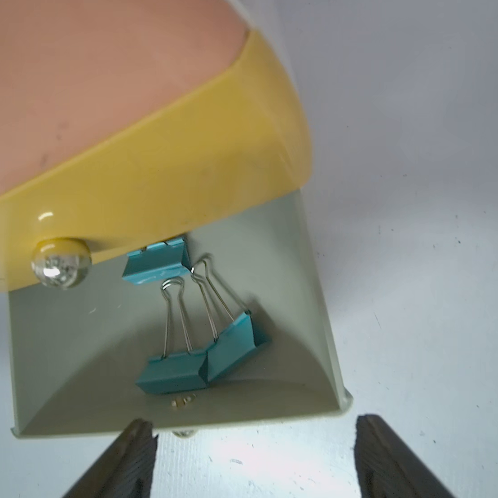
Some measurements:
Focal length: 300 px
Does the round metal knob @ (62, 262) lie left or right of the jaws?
left
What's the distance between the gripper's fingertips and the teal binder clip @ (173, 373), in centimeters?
13 centimeters
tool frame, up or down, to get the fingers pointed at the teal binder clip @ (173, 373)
down
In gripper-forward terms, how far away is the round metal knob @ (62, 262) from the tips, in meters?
0.04 meters
